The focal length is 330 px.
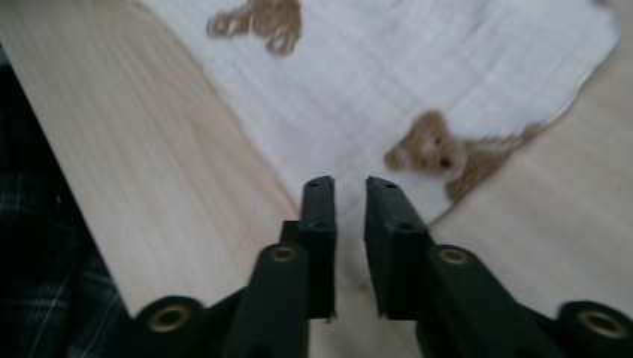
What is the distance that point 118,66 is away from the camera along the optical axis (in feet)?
0.668

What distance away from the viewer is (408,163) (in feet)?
0.479

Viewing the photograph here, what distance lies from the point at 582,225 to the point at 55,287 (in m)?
0.293

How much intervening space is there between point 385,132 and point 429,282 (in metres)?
0.099

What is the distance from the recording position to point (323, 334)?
11.9 centimetres

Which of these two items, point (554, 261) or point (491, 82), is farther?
point (491, 82)

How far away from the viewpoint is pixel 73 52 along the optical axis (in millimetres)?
216

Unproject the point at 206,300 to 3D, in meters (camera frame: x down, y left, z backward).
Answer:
(0.049, 0.044, -0.131)

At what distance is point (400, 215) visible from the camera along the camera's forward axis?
0.080 meters

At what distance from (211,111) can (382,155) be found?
9.5cm

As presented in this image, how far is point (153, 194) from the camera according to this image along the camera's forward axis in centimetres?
15.7

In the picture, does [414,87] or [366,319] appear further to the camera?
[414,87]

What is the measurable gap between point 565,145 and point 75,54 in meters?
0.289

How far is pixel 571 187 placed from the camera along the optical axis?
0.131m

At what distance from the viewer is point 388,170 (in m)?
0.146

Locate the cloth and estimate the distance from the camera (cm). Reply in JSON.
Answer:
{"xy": [418, 82], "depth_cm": 16.5}

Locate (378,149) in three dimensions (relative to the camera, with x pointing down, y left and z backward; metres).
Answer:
(-0.014, -0.029, -0.151)

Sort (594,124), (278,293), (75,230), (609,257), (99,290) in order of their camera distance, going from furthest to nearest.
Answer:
(75,230), (99,290), (594,124), (609,257), (278,293)
